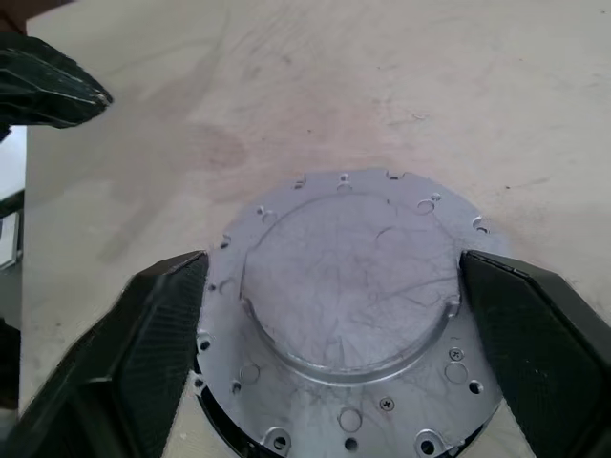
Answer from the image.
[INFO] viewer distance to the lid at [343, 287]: 10 centimeters
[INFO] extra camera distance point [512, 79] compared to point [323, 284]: 7 centimeters
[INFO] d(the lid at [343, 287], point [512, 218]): 8 centimeters
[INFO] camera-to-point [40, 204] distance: 23 centimeters
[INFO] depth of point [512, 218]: 13 centimeters
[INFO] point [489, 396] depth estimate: 8 centimeters
